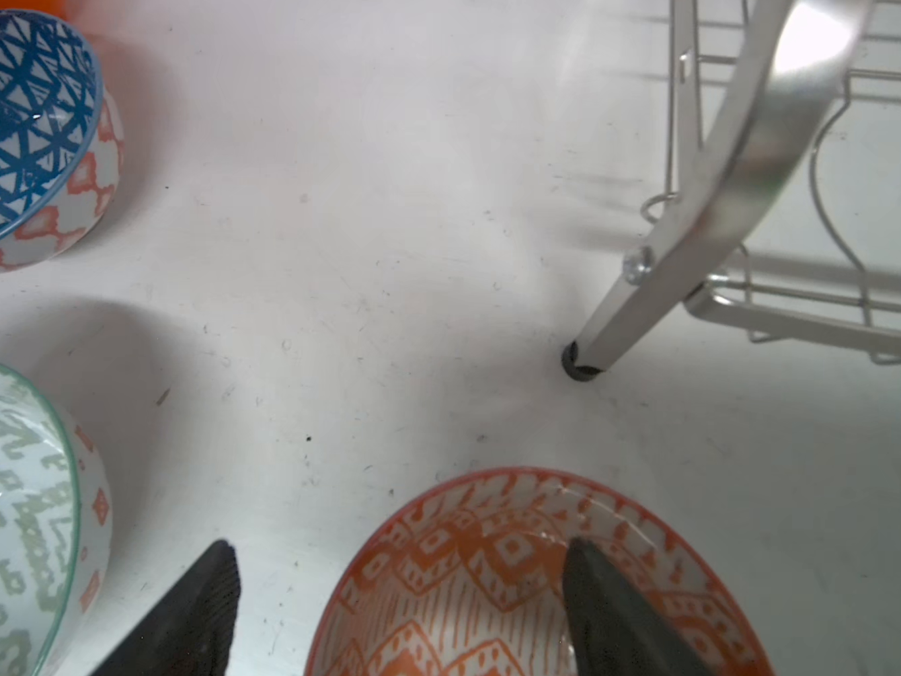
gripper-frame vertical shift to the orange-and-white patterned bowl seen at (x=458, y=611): Down by 7.1 centimetres.
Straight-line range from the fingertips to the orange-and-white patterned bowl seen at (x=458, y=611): 8.1 centimetres.
